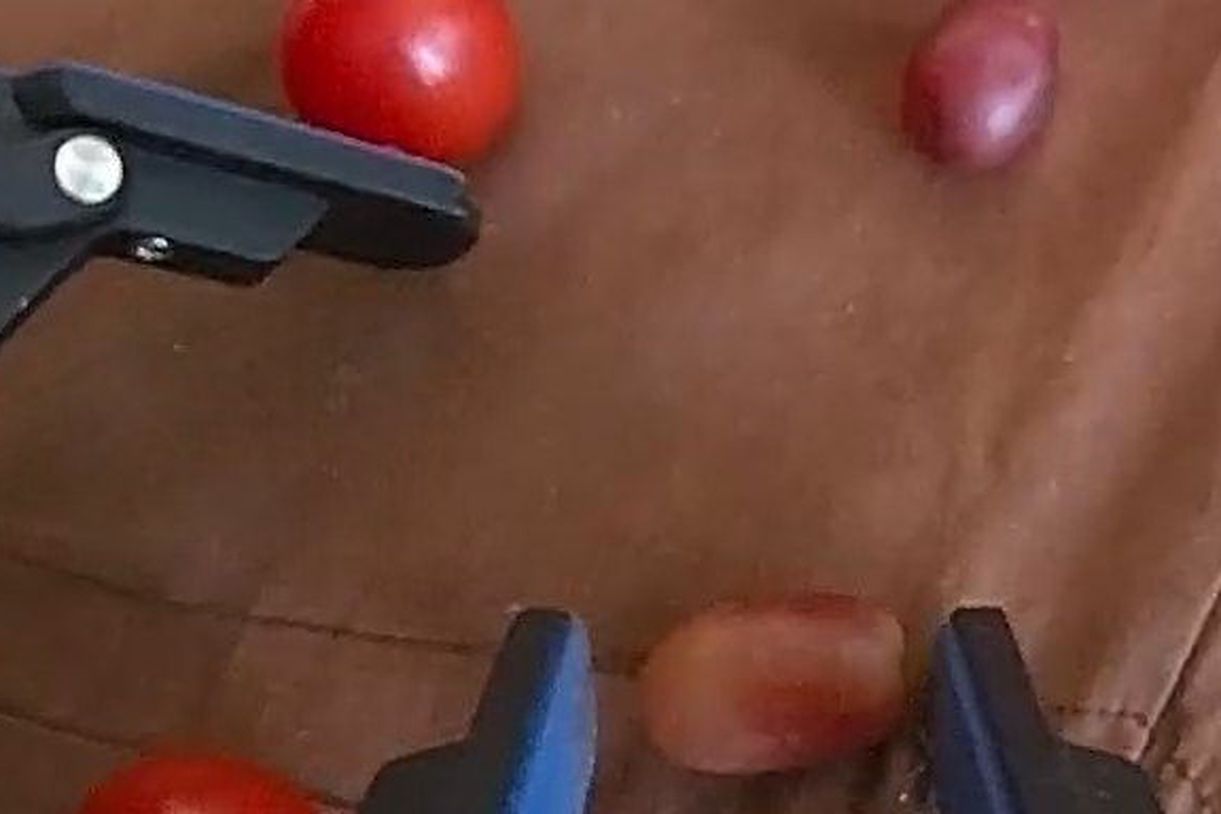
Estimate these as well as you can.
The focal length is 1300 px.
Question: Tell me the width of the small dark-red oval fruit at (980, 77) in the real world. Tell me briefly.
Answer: 0.018 metres or so.

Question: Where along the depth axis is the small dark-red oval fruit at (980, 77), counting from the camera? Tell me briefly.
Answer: Somewhere near 0.151 metres.

